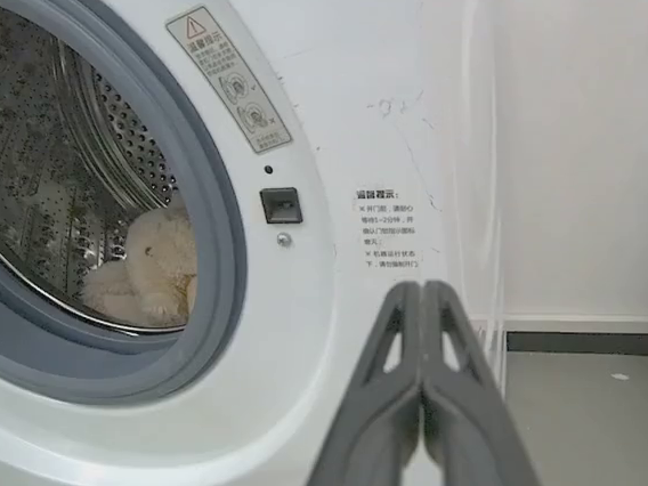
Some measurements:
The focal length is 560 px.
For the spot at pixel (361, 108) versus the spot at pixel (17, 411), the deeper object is the spot at pixel (17, 411).
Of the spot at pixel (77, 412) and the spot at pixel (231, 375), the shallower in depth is the spot at pixel (231, 375).
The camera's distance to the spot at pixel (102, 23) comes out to 32.8 centimetres.
